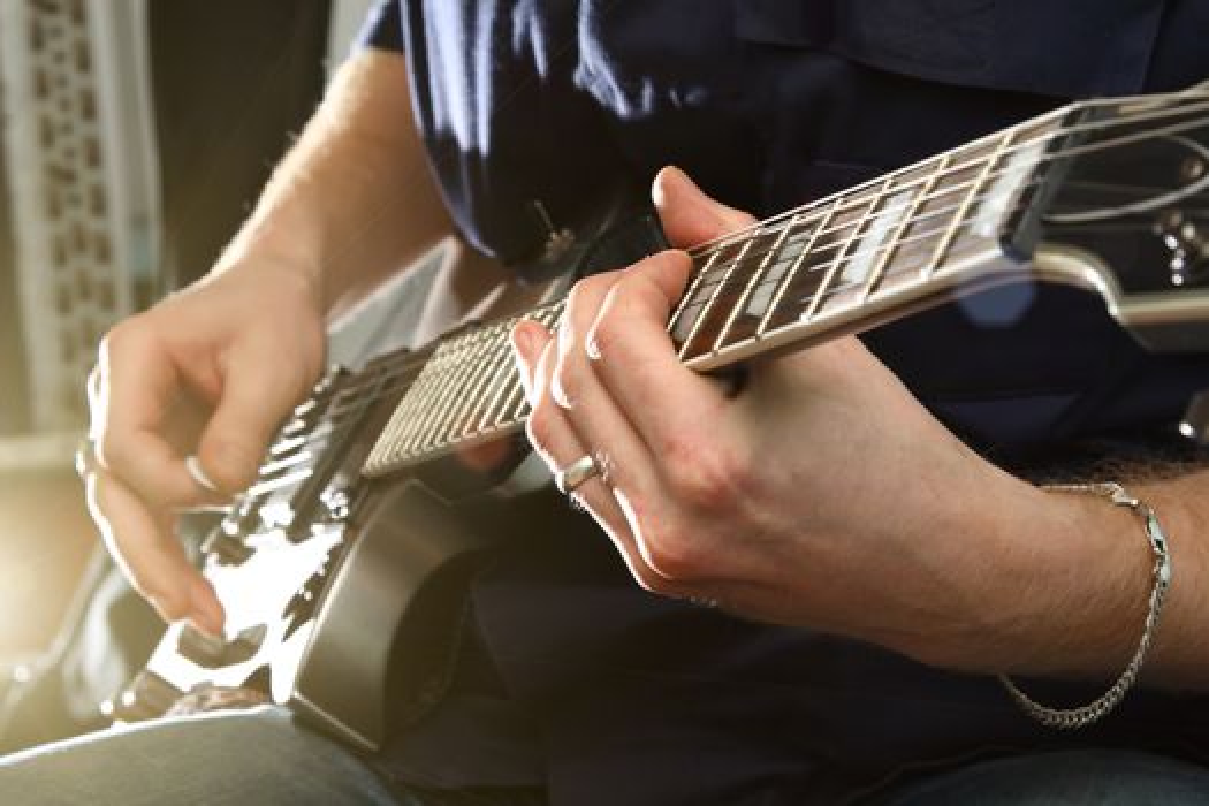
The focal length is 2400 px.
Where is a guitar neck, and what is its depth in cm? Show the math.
Pixel: (763, 286)
Edge pixels: (369, 459), (1060, 120)
Apparent span = √((1060 - 369)² + (459 - 120)²) = 770 px
True span ≈ 36.0 cm
Distance = focal length × true span / apparent span = 2400 × 36.0 / 770 = 112.2 cm
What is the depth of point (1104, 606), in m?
1.229
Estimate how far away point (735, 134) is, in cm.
141.0
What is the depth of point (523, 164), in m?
1.601
